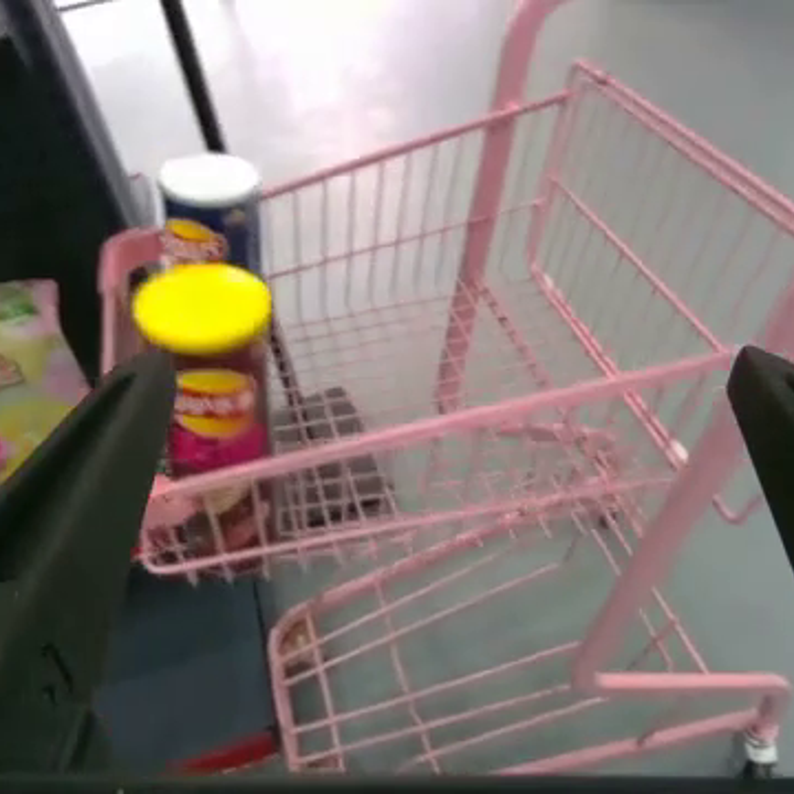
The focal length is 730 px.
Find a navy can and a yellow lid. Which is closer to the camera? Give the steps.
Navy can: pixel (210, 184), depth: about 47.9 cm
Yellow lid: pixel (201, 307), depth: about 35.3 cm
Depths: 35.3 < 47.9
Answer: yellow lid
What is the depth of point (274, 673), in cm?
94.8
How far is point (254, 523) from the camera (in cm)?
45.6
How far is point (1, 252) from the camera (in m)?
0.770
